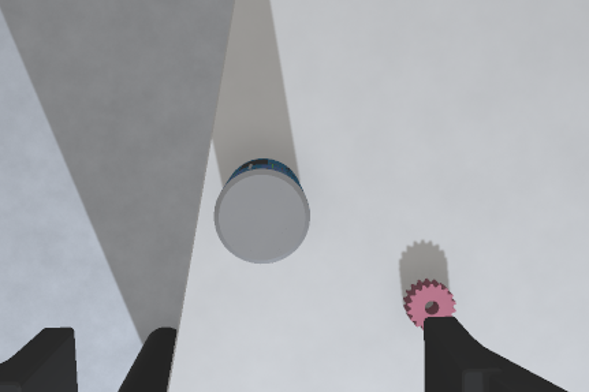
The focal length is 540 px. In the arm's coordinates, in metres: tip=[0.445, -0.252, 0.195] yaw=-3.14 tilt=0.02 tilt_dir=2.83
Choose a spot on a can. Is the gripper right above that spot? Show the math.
Can: at (261, 212)
Going straight down, the gripper lands at: (262, 205)
Offset right in the image ≈ 0.000 m
Offset up in the image ≈ -0.005 m
Image right, in the arm's axes = (cos(yaw), sin(yaw)) = (cos(-3.14), sin(-3.14)) = (-1.000, -0.002)
Image up, in the arm's axes = (-sin(yaw), cos(yaw)) = (0.002, -1.000)
Move = offset right × image right + offset up × image up = 0.000 × (-1.000, -0.002) + (-0.005) × (0.002, -1.000) = (0.000, 0.005) m
Target = tip + move = (0.445, -0.252) + (0.000, 0.005) = (0.445, -0.247) m
Distance to move = √(0.000² + 0.005²) = 0.005 m
Lined up (within 0.02 m)? 0.005 < 0.02, so yes
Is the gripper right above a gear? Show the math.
Gear: at (426, 295)
Going straight down, the gripper lands at: (262, 205)
Offset right in the image ≈ 0.153 m
Offset up in the image ≈ -0.106 m
Image right, in the arm's axes = (cos(yaw), sin(yaw)) = (cos(-3.14), sin(-3.14)) = (-1.000, -0.002)
Image up, in the arm's axes = (-sin(yaw), cos(yaw)) = (0.002, -1.000)
Move = offset right × image right + offset up × image up = 0.153 × (-1.000, -0.002) + (-0.106) × (0.002, -1.000) = (-0.153, 0.106) m
Target = tip + move = (0.445, -0.252) + (-0.153, 0.106) = (0.292, -0.146) m
Distance to move = √((-0.153)² + 0.106²) = 0.186 m
Lined up (within 0.02 m)? 0.186 ≥ 0.02, so no
